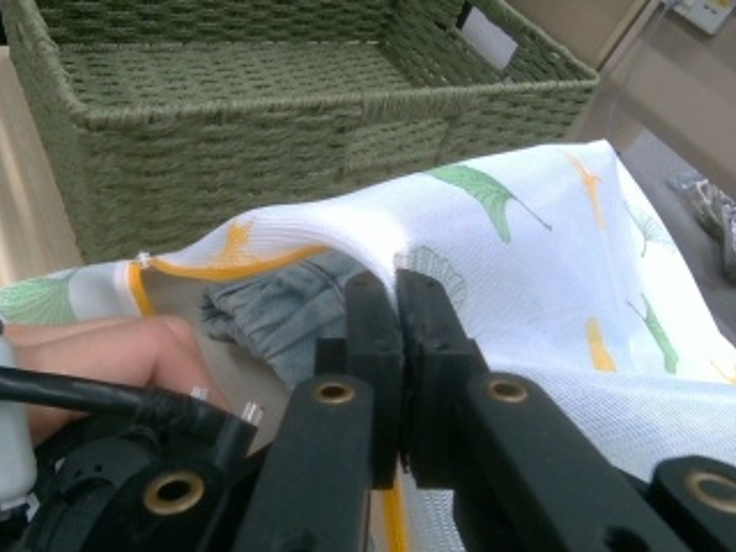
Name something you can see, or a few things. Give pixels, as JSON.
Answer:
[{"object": "jeans", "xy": [279, 307]}]

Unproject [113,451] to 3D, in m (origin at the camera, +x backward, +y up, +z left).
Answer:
(-0.117, -0.042, 0.061)

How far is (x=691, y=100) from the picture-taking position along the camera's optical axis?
4.936 feet

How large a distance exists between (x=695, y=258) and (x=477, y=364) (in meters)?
2.39

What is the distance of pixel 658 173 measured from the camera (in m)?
2.40

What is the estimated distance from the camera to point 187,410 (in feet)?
0.39

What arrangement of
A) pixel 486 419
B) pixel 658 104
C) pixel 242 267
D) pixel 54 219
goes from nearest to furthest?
pixel 486 419, pixel 242 267, pixel 54 219, pixel 658 104

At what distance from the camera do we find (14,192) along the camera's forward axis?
31.2cm

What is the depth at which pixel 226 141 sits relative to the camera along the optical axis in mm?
251

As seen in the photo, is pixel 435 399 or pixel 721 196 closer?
pixel 435 399

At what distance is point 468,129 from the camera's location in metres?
0.36

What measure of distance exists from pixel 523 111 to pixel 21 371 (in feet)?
1.21

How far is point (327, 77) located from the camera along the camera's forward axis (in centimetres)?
51.4

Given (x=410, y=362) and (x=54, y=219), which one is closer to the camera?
(x=410, y=362)

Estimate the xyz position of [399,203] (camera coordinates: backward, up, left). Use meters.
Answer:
(-0.168, 0.024, -0.010)

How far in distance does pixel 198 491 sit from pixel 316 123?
0.24 meters

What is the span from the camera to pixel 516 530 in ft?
0.18

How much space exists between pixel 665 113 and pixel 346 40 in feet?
4.56
